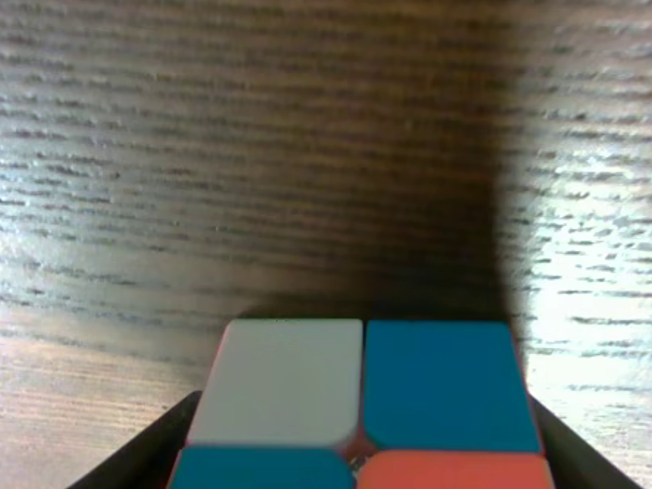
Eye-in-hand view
the surface at (414,467) distance from viewpoint	0.06 m
direct distance the surface at (370,279)–the surface at (84,406)	0.08 m
estimated depth of the surface at (84,406)	0.11 m
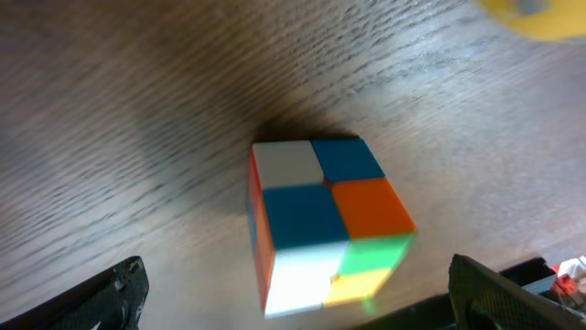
the surface at (296,292) distance from viewpoint	0.11 m
direct distance the surface at (15,181)–the surface at (555,187)	0.31 m
estimated depth of the surface at (569,99)	0.14 m
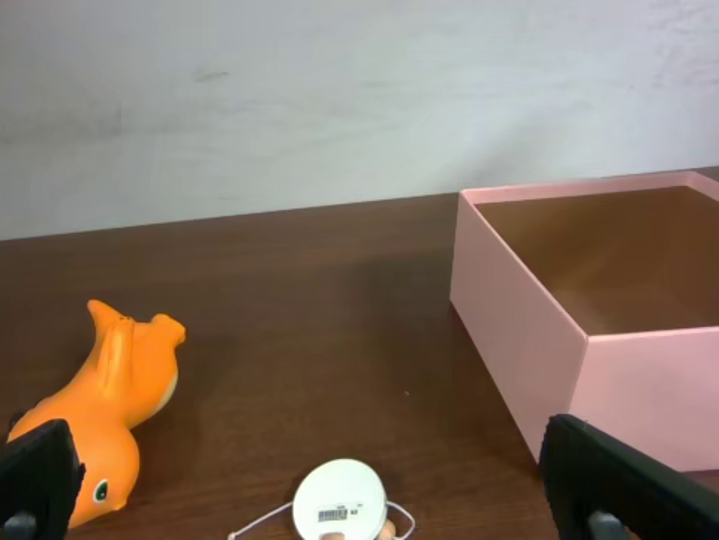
the surface at (420,183) distance from viewpoint	0.64 m
direct distance the surface at (418,216)–the surface at (710,456)	0.37 m
estimated depth of the surface at (710,456)	0.29 m
